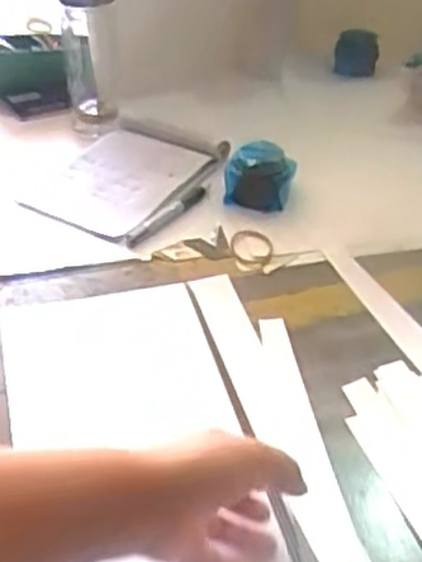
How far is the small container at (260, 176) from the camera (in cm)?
87.2
